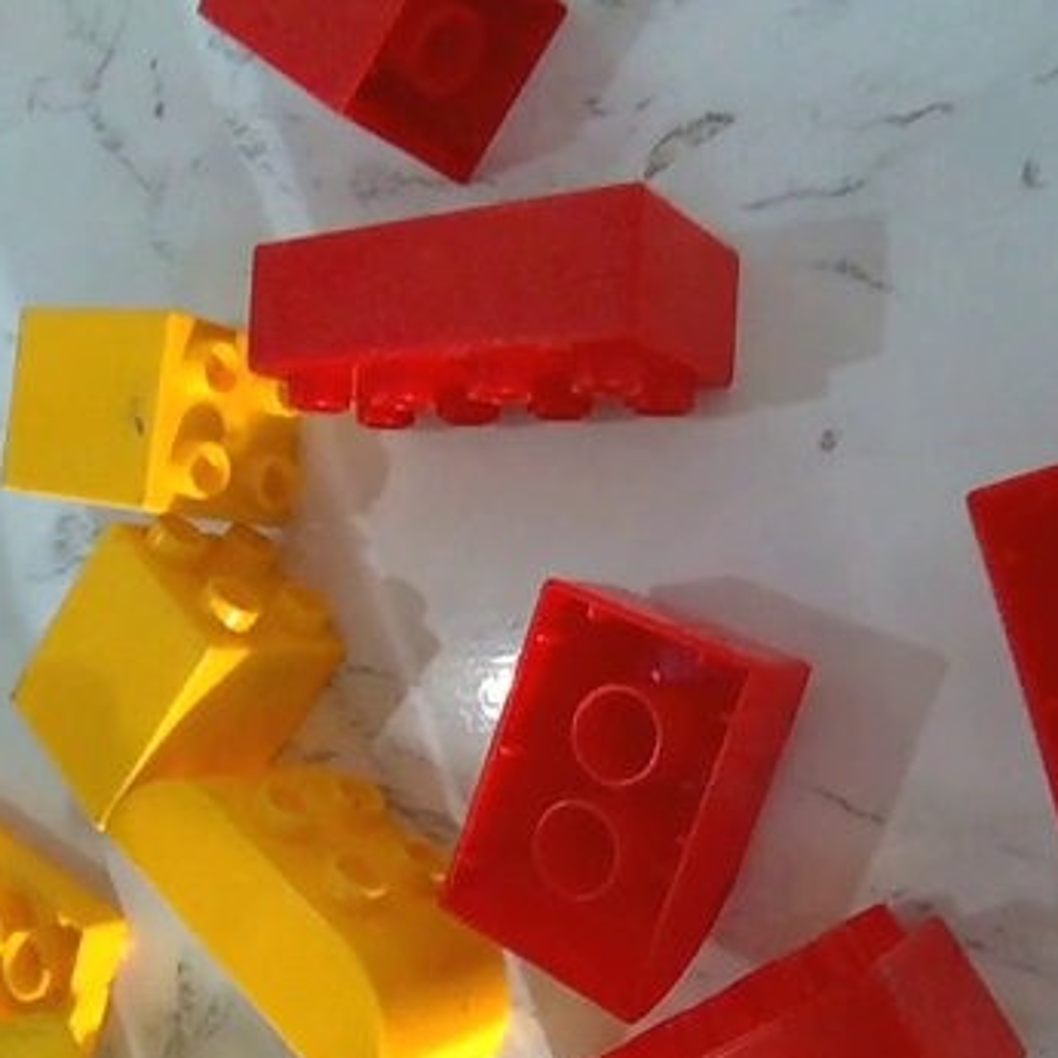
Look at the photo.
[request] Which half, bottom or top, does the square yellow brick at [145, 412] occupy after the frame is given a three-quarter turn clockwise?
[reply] bottom
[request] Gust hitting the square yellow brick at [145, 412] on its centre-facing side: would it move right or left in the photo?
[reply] left
